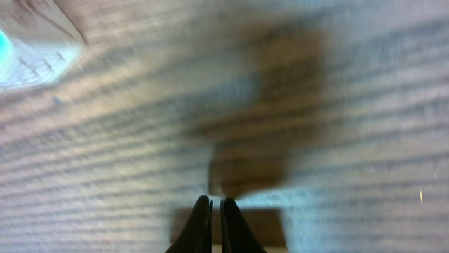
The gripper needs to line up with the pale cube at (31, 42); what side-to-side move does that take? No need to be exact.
61 millimetres left

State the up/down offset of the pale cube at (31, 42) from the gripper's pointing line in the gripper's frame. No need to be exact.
65 millimetres up

